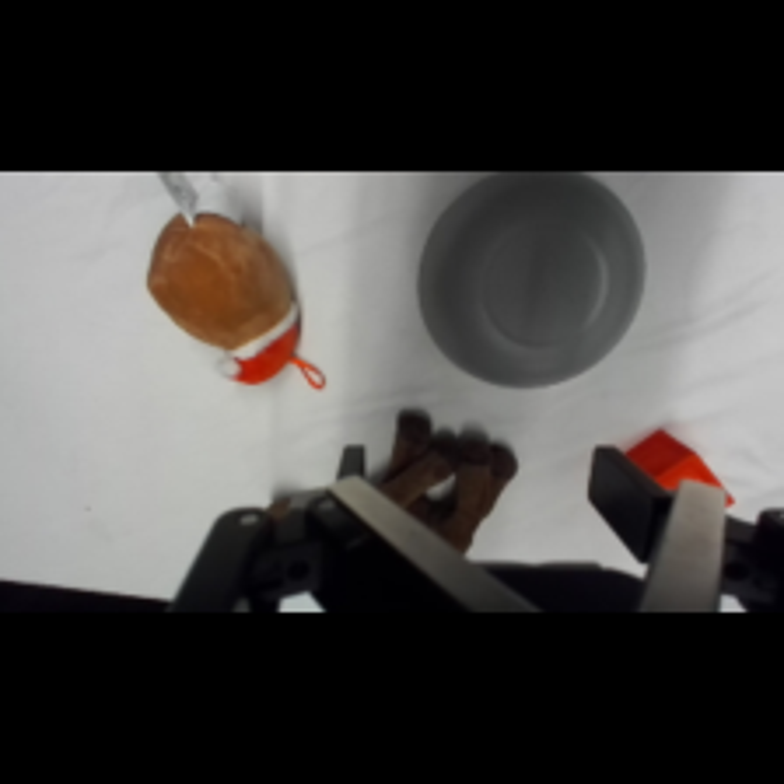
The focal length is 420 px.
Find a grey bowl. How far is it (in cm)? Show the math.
Location: (526, 278)
Edges: (421, 280), (642, 280)
Size in the image = 642 - 421 = 221 px
Real size ~ 16.0 cm
Distance = focal length * real size / size in the image = 420 * 16.0 / 221 = 30.4 cm
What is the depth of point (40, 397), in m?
0.41
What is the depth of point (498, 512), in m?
0.41
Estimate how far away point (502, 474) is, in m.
0.37
